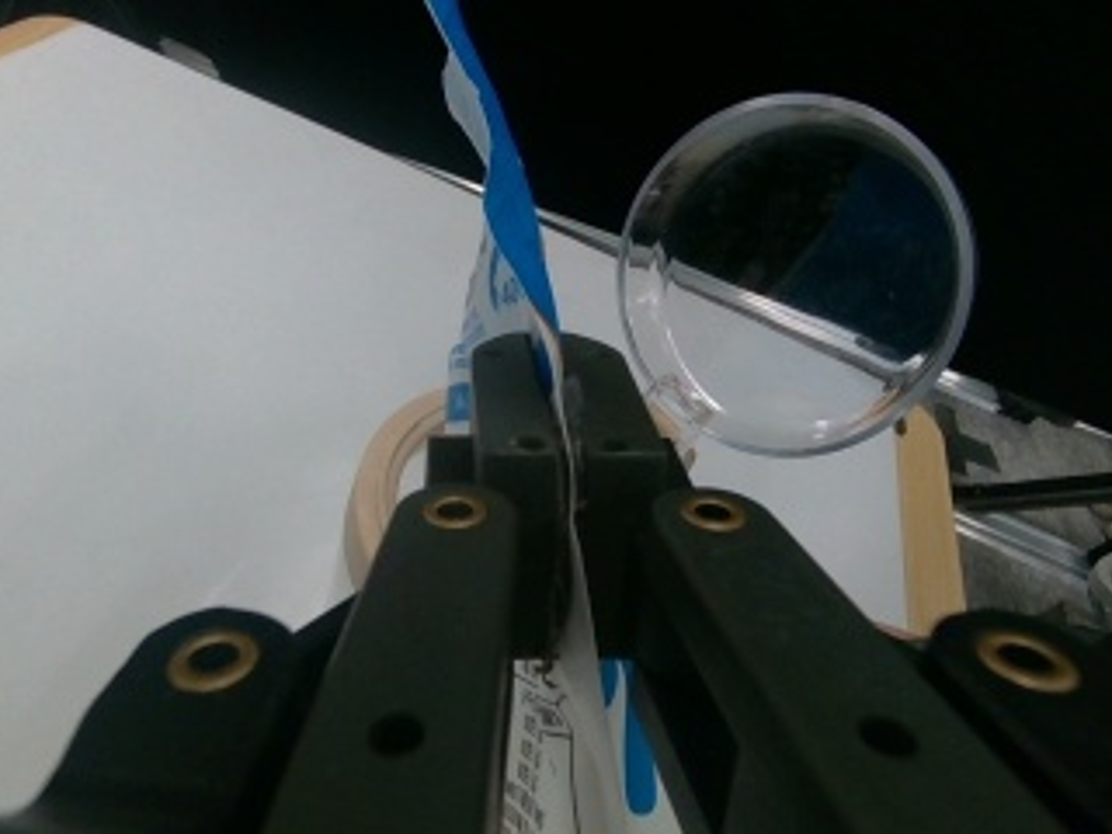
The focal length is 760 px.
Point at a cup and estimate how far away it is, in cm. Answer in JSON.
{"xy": [800, 283], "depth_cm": 17.9}
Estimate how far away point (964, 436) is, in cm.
154.2
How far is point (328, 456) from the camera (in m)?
0.28
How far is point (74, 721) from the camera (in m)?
0.21
